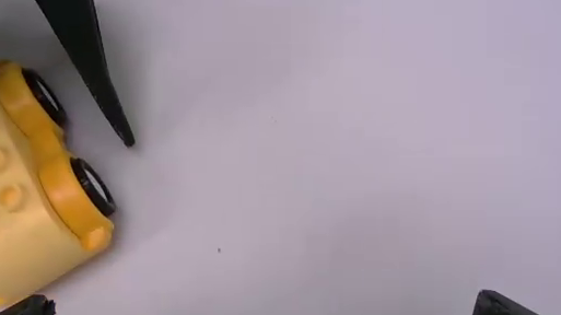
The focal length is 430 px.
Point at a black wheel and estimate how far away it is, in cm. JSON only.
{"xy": [92, 185], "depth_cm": 16.1}
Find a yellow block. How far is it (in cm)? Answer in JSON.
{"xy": [4, 240], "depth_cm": 14.2}
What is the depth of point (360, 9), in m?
0.215
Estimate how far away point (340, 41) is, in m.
0.209
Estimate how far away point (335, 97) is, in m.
0.199
